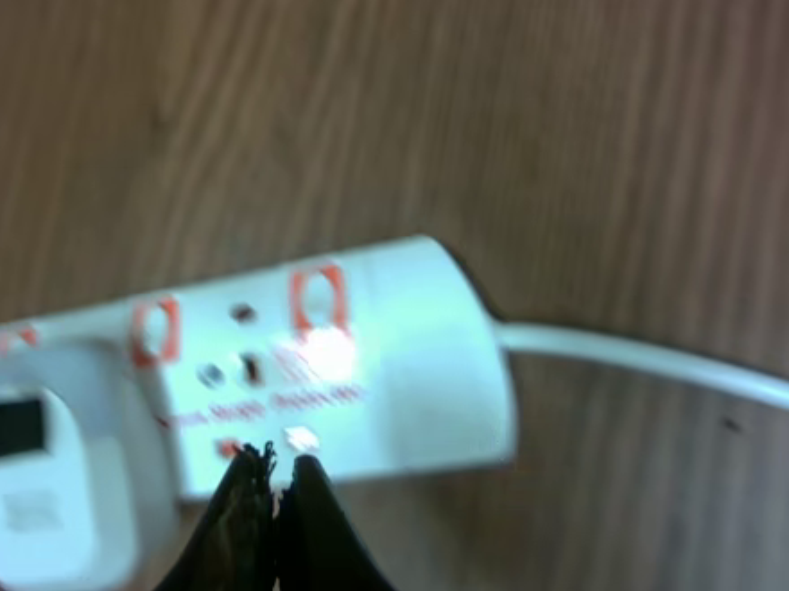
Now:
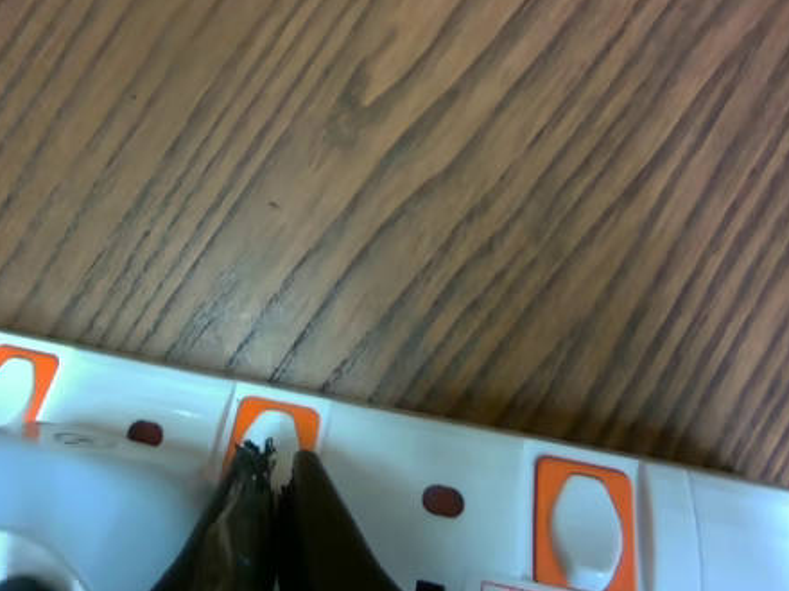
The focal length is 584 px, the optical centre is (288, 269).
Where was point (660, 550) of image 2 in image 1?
[357, 293]
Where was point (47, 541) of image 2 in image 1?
[30, 376]
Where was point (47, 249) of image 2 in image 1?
[17, 279]
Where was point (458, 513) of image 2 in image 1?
[254, 316]
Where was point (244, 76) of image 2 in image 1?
[93, 131]
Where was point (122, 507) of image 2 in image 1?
[61, 353]
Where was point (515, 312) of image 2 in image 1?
[285, 206]
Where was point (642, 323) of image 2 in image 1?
[355, 183]
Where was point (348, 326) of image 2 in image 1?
[197, 252]
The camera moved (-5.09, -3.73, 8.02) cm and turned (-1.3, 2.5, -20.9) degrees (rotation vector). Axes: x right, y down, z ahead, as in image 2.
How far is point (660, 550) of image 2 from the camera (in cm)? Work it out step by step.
Match in image 1: (357, 293)
Lens distortion: small
With the camera's turn undone = (357, 293) rotated by (1.3, -2.5, 20.9) degrees = (321, 298)
Parallax in x = 321 - 660 = -339 px
Pixels from centre = 321 - 288 = 33 px
Depth = (focal length × move right - pixels from centre × move ahead) / parallax = (584 × (-5.09) - 33 × 8.02) / (-339) = (-2972.56 - 264.66) / (-339) = -3237.22 / (-339) = 9.5 cm
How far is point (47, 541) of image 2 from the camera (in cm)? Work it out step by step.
Match in image 1: (30, 376)
Lens distortion: small
With the camera's turn undone = (30, 376) rotated by (1.3, -2.5, 20.9) degrees = (-19, 259)
Parallax in y = 259 - 541 = -282 px
Pixels from centre = 259 - 269 = -10 px
Depth = (focal length × move down - pixels from centre × move ahead) / parallax = (584 × (-3.73) - (-10) × 8.02) / (-282) = (-2178.32 - (-80.2)) / (-282) = -2098.12 / (-282) = 7.4 cm
